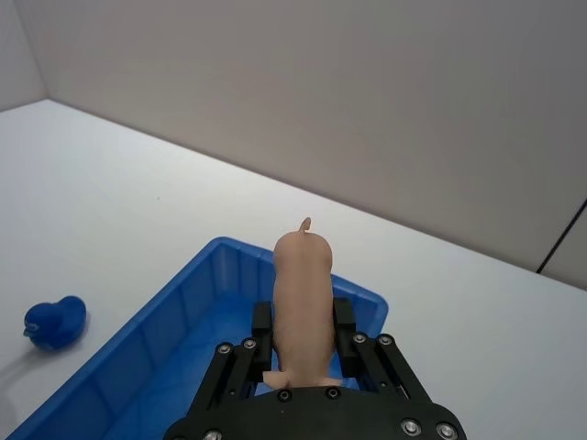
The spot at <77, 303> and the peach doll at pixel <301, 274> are 28 cm apart.
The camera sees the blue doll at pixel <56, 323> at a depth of 32 cm.
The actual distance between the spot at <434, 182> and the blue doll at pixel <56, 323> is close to 44 cm.
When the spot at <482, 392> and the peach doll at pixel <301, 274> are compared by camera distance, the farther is the spot at <482, 392>.
